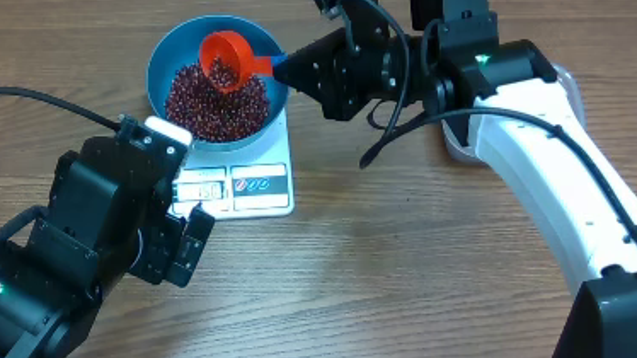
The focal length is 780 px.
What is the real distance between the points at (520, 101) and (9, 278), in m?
0.38
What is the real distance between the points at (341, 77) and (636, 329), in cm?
34.8
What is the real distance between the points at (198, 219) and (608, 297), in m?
0.32
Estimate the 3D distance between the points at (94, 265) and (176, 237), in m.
0.13
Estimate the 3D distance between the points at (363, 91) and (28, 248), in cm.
35.8
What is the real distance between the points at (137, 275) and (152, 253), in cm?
2.6
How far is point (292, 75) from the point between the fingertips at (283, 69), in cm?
1.7
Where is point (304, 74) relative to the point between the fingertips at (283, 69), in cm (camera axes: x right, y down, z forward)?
2.0, 0.7, -1.1
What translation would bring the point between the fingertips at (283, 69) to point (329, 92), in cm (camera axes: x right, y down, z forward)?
3.9, 3.1, -5.2
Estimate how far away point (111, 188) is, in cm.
48.8
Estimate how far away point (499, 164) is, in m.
0.57
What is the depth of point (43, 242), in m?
0.52
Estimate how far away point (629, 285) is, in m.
0.44
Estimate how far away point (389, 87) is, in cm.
70.2
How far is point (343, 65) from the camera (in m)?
0.71
